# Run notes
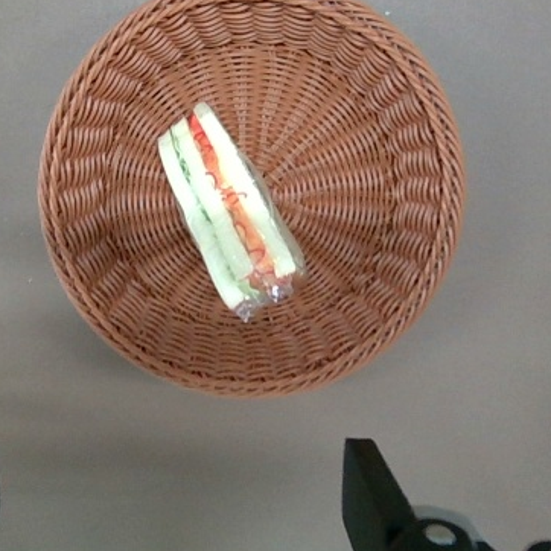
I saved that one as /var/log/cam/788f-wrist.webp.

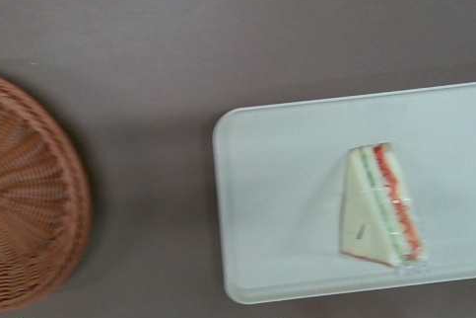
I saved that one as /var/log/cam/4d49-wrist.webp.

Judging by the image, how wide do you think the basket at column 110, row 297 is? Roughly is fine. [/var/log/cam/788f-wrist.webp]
292 mm.
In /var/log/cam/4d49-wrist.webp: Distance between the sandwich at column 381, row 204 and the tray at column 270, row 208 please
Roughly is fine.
127 mm.
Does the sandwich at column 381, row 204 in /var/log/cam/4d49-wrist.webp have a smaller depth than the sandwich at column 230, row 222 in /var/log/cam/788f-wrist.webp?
No.
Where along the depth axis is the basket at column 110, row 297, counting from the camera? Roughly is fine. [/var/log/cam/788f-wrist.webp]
444 mm.
